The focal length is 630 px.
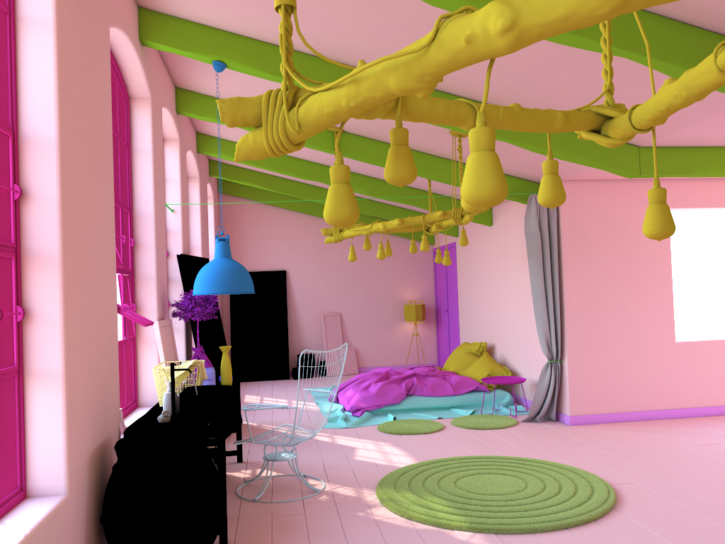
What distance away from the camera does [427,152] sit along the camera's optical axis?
7.62 metres

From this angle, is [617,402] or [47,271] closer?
[47,271]

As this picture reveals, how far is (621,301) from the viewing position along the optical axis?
300 inches

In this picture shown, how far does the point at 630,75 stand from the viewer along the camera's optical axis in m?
4.53

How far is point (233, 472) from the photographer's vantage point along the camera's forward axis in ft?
19.7

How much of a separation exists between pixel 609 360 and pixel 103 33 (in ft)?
20.9

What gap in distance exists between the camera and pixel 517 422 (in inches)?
302

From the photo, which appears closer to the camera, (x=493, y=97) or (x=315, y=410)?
(x=493, y=97)

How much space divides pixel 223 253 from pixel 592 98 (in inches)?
129

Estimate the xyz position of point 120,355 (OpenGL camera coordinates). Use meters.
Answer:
(-1.99, -0.63, -5.18)

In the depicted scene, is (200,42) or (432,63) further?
(200,42)

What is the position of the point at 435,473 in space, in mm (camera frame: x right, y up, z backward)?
(649, -1719, -5559)

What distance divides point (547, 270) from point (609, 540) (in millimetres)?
3968

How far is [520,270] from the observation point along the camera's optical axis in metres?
8.80

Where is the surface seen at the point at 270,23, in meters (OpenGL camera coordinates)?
(-0.74, 2.04, -5.02)

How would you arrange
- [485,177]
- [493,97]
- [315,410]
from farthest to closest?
1. [315,410]
2. [493,97]
3. [485,177]

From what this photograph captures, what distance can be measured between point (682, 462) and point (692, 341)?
8.07ft

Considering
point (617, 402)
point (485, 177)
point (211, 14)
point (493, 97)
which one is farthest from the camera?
point (617, 402)

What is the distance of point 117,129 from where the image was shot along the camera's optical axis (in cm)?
531

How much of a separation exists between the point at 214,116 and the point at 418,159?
97.0 inches

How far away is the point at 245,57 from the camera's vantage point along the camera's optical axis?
537 centimetres

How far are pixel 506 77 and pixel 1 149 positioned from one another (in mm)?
3660

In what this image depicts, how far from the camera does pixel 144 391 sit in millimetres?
5679
